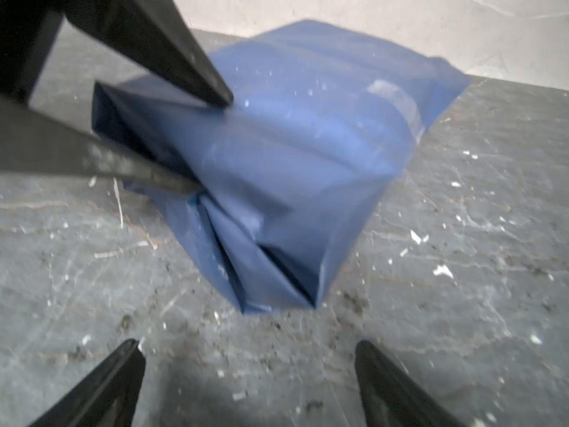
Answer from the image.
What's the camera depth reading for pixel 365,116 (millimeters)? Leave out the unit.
113

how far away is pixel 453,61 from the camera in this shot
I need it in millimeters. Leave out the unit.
411

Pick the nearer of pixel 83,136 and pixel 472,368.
pixel 83,136

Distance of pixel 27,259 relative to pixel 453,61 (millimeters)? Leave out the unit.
558

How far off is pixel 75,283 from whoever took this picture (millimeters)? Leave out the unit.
121

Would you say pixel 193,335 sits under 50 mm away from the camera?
no

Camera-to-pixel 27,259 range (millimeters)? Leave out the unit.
124

